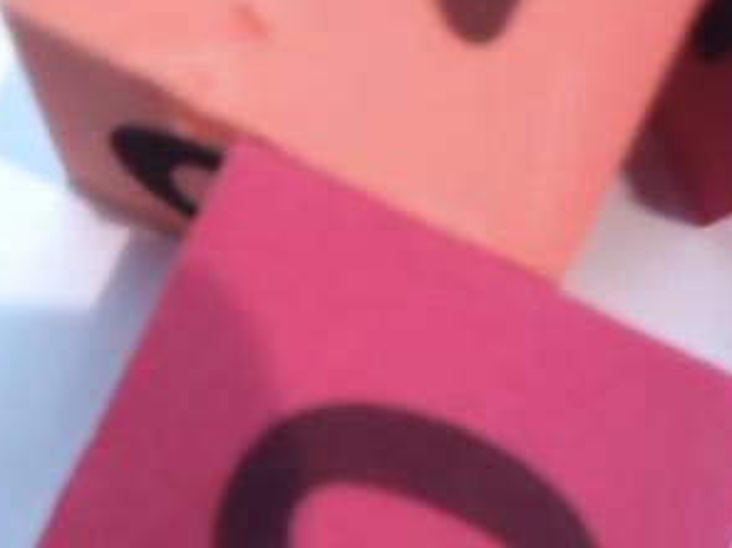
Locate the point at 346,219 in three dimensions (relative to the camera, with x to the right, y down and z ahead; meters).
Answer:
(-0.002, -0.004, 0.088)

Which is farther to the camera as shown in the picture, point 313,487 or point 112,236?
point 112,236

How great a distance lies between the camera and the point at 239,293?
86mm

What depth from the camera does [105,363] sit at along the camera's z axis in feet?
0.455

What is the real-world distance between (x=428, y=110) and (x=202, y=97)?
0.060 feet

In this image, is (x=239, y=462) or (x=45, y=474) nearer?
(x=239, y=462)

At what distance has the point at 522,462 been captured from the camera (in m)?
0.087

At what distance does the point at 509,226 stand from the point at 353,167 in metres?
0.013

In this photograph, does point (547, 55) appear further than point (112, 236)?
No

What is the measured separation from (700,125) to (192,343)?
0.267 ft

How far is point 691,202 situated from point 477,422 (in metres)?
0.077

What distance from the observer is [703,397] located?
0.090m

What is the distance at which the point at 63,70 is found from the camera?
99 millimetres

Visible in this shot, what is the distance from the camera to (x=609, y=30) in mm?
97

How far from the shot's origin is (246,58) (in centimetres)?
9.4

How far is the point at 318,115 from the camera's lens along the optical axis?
0.305 feet

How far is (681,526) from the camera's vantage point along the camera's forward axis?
0.088m

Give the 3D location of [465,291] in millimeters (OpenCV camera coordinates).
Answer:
(8, 1, 89)

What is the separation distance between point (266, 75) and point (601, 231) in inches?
2.76

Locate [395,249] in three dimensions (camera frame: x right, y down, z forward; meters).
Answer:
(0.002, -0.002, 0.088)
